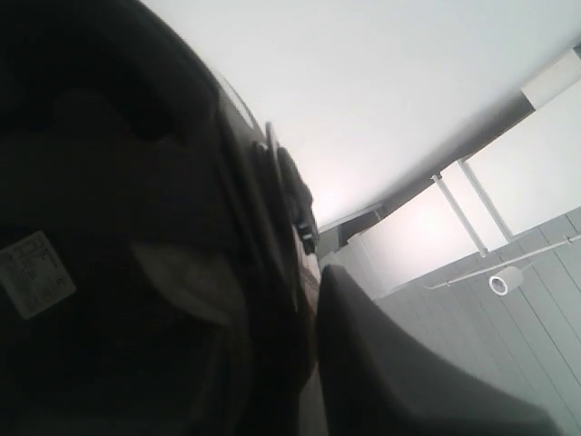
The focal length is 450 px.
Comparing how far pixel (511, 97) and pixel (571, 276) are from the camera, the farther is pixel (571, 276).
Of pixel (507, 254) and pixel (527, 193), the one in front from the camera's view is pixel (527, 193).
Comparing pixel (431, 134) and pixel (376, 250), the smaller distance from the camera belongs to pixel (431, 134).
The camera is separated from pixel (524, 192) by 7.1 feet.
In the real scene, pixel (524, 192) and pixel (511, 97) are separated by 1.5 feet, point to point.
